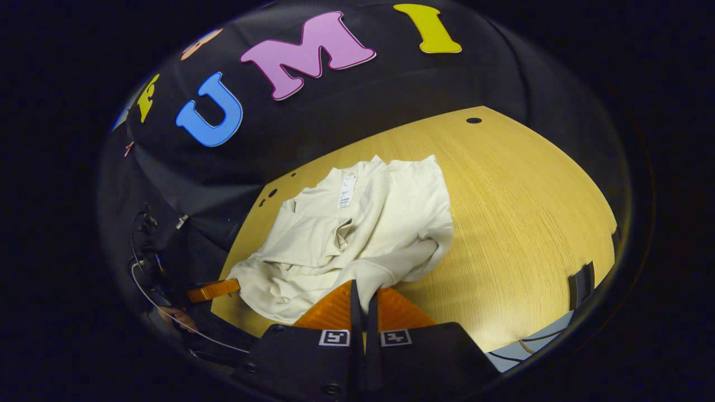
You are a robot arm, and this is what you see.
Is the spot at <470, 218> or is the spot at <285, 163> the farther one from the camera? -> the spot at <285, 163>
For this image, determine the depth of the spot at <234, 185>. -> ~74.5 centimetres
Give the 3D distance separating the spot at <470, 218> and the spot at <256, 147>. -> ~73.9 centimetres
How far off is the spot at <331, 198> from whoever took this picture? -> ~45.8 centimetres
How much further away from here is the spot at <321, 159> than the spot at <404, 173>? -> ~30.2 centimetres
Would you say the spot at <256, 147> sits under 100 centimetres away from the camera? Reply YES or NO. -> YES
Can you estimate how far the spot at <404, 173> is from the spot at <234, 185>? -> ~81.6 centimetres
